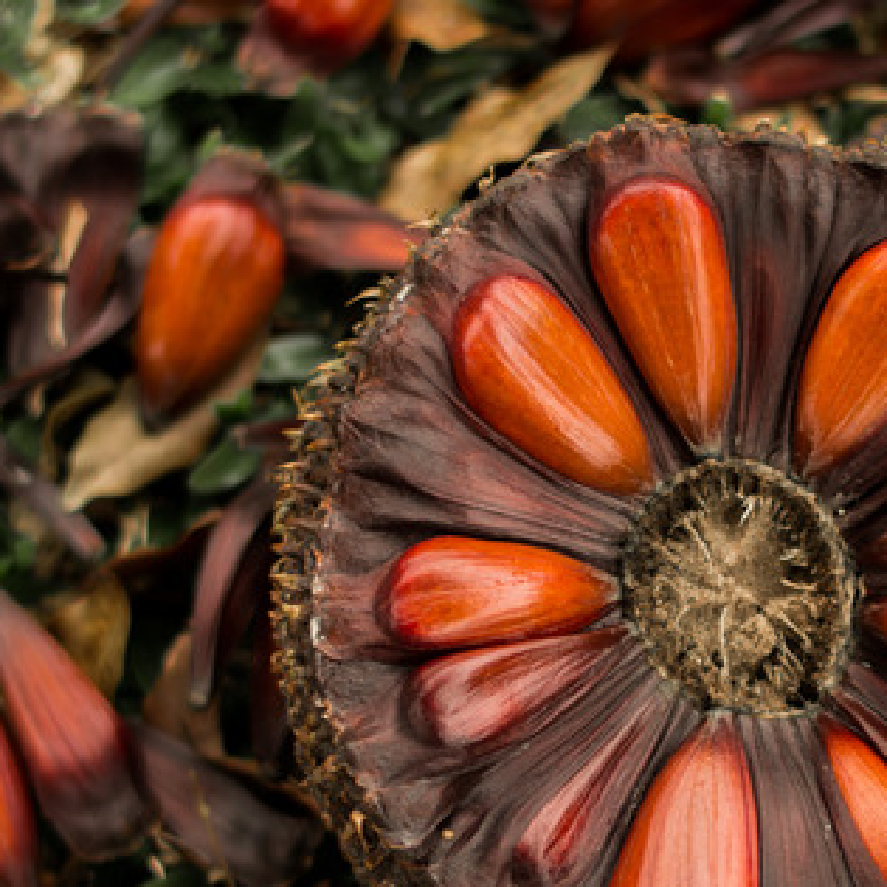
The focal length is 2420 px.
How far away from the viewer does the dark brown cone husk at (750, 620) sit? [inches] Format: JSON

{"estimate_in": 15.9}

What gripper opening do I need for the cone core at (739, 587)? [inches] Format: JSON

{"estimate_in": 1.5}

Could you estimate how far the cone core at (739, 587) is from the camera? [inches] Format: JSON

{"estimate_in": 15.9}

